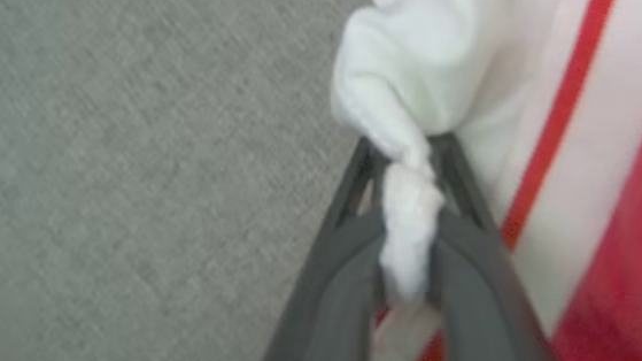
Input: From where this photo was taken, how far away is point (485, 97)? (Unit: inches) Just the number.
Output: 4.1
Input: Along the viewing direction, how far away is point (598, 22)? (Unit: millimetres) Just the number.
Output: 96
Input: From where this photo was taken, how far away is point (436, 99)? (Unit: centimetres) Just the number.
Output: 9.8
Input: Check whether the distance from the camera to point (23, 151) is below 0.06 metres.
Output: no
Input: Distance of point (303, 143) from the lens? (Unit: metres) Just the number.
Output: 0.116
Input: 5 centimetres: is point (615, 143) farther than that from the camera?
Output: yes
